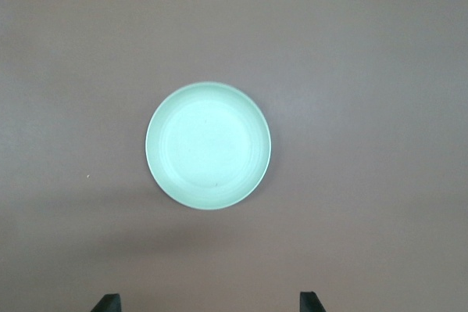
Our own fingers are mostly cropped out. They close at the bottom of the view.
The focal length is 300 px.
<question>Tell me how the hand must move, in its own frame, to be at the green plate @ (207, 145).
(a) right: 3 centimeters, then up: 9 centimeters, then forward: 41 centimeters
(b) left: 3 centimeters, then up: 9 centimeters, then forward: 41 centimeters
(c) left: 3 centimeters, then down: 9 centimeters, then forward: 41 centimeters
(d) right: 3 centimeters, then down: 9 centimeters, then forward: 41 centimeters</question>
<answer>b</answer>
